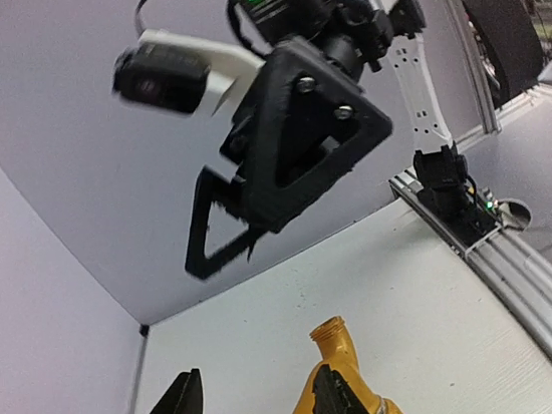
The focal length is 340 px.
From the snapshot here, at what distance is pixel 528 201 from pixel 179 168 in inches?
27.19

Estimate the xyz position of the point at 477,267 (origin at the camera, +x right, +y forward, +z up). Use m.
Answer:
(0.328, 0.486, -0.096)

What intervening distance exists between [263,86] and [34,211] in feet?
2.596

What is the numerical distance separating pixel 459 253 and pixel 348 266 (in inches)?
8.64

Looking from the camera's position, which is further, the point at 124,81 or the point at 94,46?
the point at 94,46

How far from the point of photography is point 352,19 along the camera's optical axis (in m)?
0.240

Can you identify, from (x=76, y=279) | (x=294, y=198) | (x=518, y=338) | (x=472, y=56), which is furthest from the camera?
(x=76, y=279)

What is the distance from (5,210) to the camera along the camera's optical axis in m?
0.589

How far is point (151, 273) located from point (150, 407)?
328 millimetres

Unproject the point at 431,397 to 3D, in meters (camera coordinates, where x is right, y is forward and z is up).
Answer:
(0.206, 0.370, -0.249)

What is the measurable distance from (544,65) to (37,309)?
198.2cm

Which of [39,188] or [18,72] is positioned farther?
[39,188]

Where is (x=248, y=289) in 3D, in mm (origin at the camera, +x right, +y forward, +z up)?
(-62, 761, -187)

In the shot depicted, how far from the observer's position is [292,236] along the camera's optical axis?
2.548 feet

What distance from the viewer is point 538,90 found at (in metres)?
0.744

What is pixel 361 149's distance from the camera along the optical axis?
14.9cm

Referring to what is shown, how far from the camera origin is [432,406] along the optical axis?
0.359 meters

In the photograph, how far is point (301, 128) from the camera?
155 millimetres

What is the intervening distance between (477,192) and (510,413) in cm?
41.1

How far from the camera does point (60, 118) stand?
23.72 inches

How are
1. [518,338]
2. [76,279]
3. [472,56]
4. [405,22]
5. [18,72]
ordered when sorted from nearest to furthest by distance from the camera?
1. [518,338]
2. [405,22]
3. [18,72]
4. [472,56]
5. [76,279]

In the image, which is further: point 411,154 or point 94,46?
point 411,154

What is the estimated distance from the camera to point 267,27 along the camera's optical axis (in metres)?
0.218
